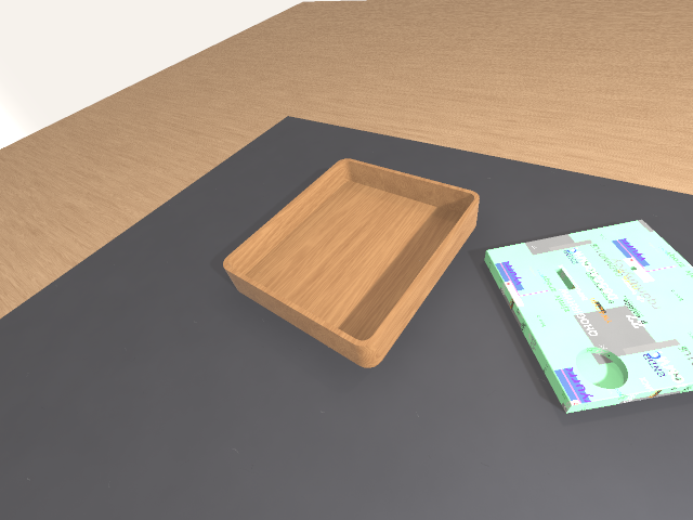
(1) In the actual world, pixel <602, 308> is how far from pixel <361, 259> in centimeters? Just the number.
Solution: 21
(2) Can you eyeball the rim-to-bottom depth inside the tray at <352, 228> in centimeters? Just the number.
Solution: 3
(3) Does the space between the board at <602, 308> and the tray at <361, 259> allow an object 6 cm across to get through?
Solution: nope
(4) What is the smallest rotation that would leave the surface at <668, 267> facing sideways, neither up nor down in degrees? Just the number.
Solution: 90
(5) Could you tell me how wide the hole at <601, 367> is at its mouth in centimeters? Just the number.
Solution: 3
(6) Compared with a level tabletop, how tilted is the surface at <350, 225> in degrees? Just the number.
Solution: 0
